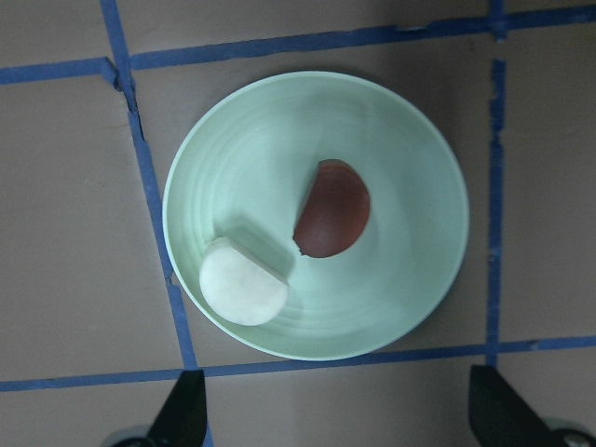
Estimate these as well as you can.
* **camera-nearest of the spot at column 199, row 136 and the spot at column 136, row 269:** The spot at column 199, row 136
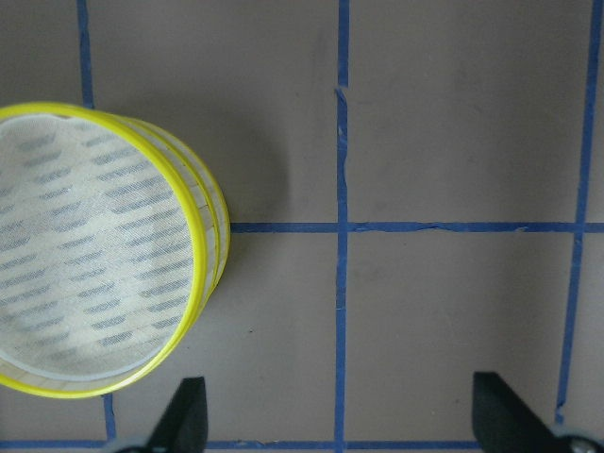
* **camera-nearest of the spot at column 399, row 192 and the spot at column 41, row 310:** The spot at column 41, row 310
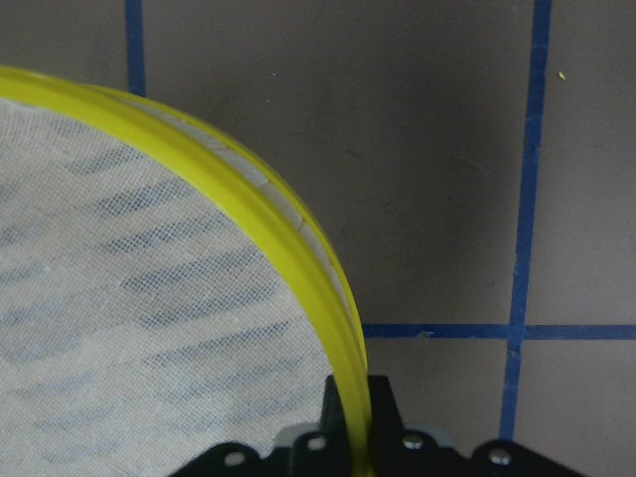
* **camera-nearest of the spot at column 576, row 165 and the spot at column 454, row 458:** The spot at column 454, row 458
